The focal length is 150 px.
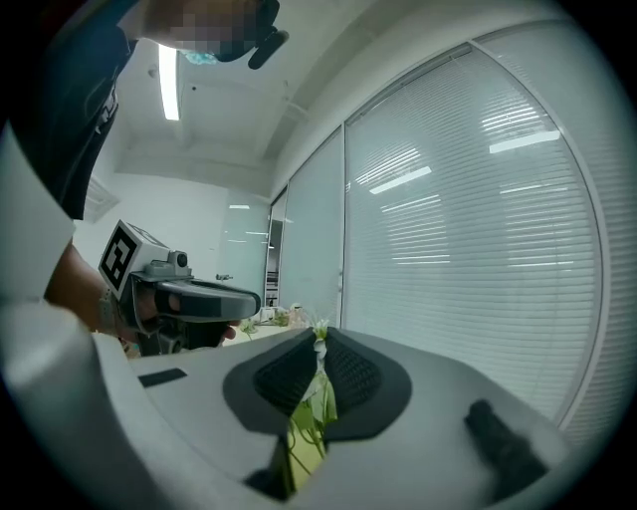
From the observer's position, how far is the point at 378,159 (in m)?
0.743

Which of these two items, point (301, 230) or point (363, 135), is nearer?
point (363, 135)

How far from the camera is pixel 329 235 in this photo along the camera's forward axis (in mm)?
1036

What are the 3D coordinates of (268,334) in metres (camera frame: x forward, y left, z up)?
(0.870, 0.334, -0.519)

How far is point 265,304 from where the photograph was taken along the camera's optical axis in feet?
8.389

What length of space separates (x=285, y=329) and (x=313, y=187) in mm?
1218

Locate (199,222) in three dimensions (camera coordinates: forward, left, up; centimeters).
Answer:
(210.2, 202.9, 52.0)

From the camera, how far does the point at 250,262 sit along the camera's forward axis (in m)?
2.496

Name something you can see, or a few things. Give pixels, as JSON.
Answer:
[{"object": "thin stem", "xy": [318, 352]}]

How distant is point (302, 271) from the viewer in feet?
4.332

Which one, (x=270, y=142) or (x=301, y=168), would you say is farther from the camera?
(x=270, y=142)

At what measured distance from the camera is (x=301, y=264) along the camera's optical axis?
135.5 cm

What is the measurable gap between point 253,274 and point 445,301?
264.3cm

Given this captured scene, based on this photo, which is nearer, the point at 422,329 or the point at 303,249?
the point at 422,329

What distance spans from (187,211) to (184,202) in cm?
18.0

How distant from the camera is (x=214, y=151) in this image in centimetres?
229.0

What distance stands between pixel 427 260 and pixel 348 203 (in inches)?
22.90

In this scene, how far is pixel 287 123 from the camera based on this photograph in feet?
6.823
